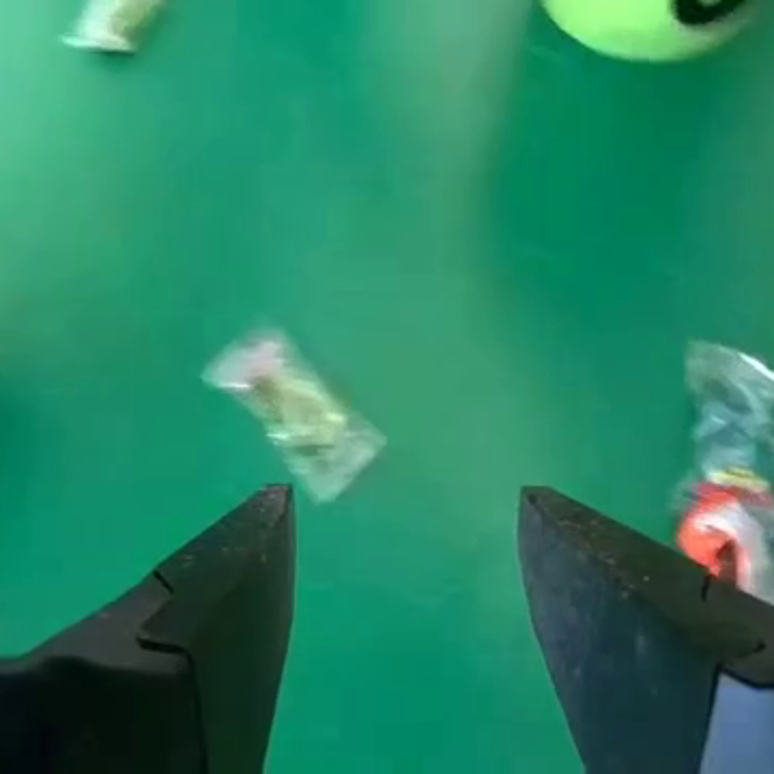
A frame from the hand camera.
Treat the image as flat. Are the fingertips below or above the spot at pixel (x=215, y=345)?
Below
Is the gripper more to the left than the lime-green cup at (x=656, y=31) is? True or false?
True
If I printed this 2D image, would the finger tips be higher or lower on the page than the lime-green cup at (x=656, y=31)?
Lower
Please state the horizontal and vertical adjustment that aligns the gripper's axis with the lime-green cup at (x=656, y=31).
Right by 13.4 cm; up by 10.4 cm
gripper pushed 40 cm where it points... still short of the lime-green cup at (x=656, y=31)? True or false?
False
